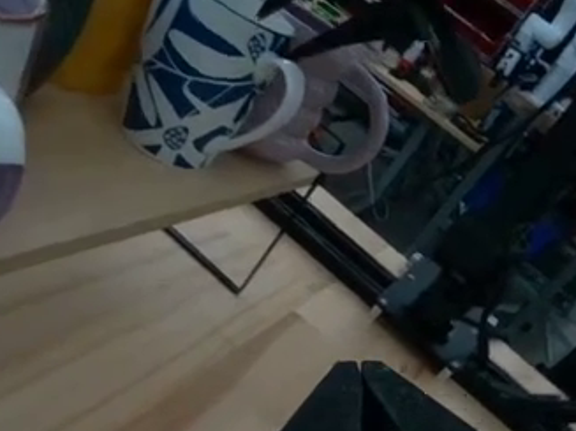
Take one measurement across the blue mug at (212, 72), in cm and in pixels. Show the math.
Real size ≈ 9.9 cm
Edge pixels: (141, 53), (302, 98)
Size in pixels = sqrt((302 - 141)^2 + (98 - 53)^2) = 167 px
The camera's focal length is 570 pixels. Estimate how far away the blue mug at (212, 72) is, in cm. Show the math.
Distance = focal length * real size / size in pixels = 570 * 9.9 / 167 = 33.8 cm
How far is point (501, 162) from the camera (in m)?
2.600
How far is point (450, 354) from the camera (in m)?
0.673
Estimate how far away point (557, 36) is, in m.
2.323
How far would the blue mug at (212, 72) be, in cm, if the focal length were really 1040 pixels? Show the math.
Distance = focal length * real size / size in pixels = 1040 * 9.9 / 167 = 61.7 cm
